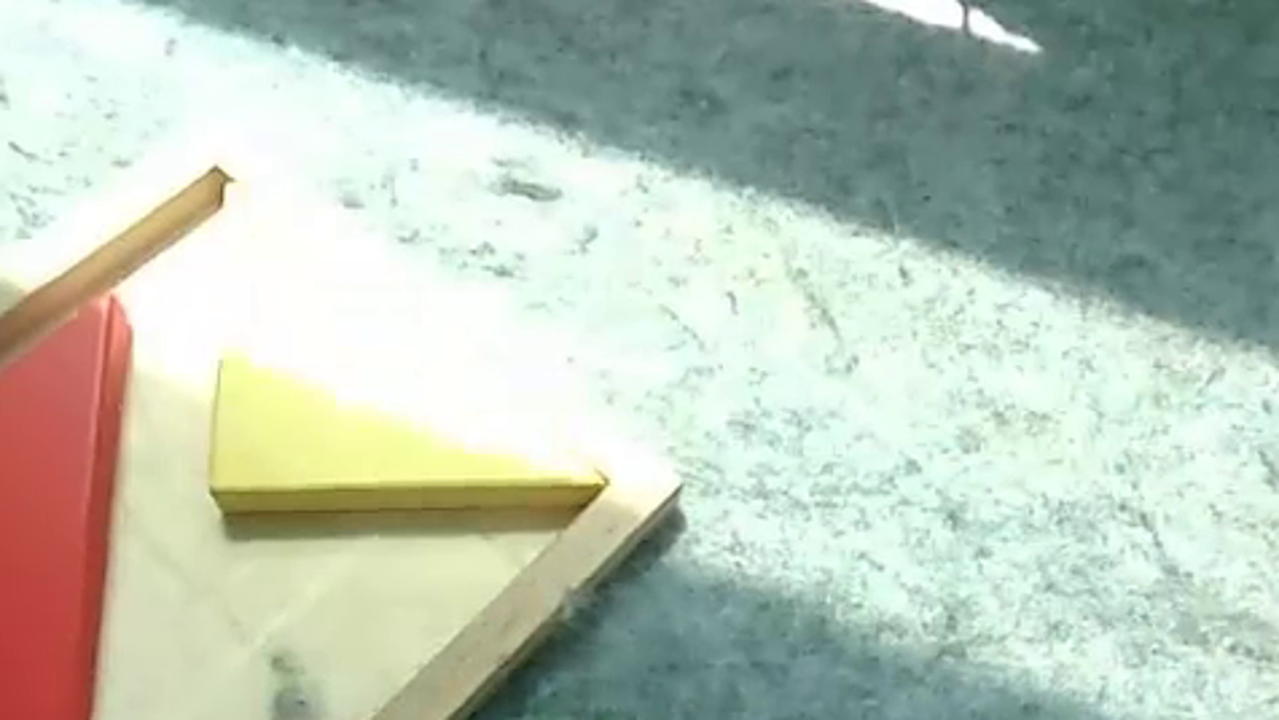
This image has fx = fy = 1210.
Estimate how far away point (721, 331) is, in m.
0.246
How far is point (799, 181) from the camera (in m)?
0.264
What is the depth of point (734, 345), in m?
0.245
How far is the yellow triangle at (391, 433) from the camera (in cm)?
21.2
